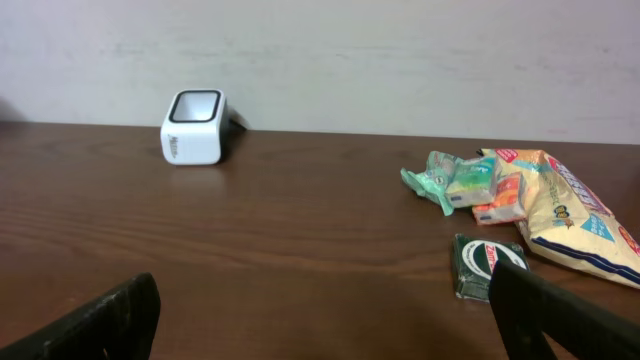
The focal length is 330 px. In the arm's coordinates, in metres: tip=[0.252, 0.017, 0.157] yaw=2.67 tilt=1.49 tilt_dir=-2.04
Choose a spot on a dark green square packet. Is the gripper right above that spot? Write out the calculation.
Dark green square packet: at (478, 253)
Spot straight below the gripper: below the image
Gap right in the image: about 0.156 m
Gap up in the image: about 0.175 m
Image right, in the arm's axes = (cos(yaw), sin(yaw)) = (cos(2.67), sin(2.67)) = (-0.891, 0.454)
Image up, in the arm's axes = (-sin(yaw), cos(yaw)) = (-0.454, -0.891)
Move = gap right * image right + gap up * image up = 0.156 * (-0.891, 0.454) + 0.175 * (-0.454, -0.891) = (-0.218, -0.085) m
Target = tip + move = (0.252, 0.017) + (-0.218, -0.085) = (0.034, -0.068) m
Length of the move = sqrt((-0.218)^2 + (-0.085)^2) = 0.234 m
Lined up (within 0.02 m)? 0.234 >= 0.02, so no
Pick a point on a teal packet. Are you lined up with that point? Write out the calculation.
Teal packet: at (430, 181)
Spot straight below the gripper: below the image
Gap right in the image: about 0.145 m
Gap up in the image: about 0.301 m
Image right, in the arm's axes = (cos(yaw), sin(yaw)) = (cos(2.67), sin(2.67)) = (-0.891, 0.454)
Image up, in the arm's axes = (-sin(yaw), cos(yaw)) = (-0.454, -0.891)
Move = gap right * image right + gap up * image up = 0.145 * (-0.891, 0.454) + 0.301 * (-0.454, -0.891) = (-0.266, -0.202) m
Target = tip + move = (0.252, 0.017) + (-0.266, -0.202) = (-0.014, -0.185) m
Length of the move = sqrt((-0.266)^2 + (-0.202)^2) = 0.334 m
Lined up (within 0.02 m)? 0.334 >= 0.02, so no
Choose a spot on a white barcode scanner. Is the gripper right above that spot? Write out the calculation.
White barcode scanner: at (194, 129)
Spot straight below the gripper: below the image
Gap right in the image: about -0.183 m
Gap up in the image: about 0.385 m
Image right, in the arm's axes = (cos(yaw), sin(yaw)) = (cos(2.67), sin(2.67)) = (-0.891, 0.454)
Image up, in the arm's axes = (-sin(yaw), cos(yaw)) = (-0.454, -0.891)
Move = gap right * image right + gap up * image up = -0.183 * (-0.891, 0.454) + 0.385 * (-0.454, -0.891) = (-0.012, -0.426) m
Target = tip + move = (0.252, 0.017) + (-0.012, -0.426) = (0.240, -0.409) m
Length of the move = sqrt((-0.012)^2 + (-0.426)^2) = 0.426 m
Lined up (within 0.02 m)? 0.426 >= 0.02, so no
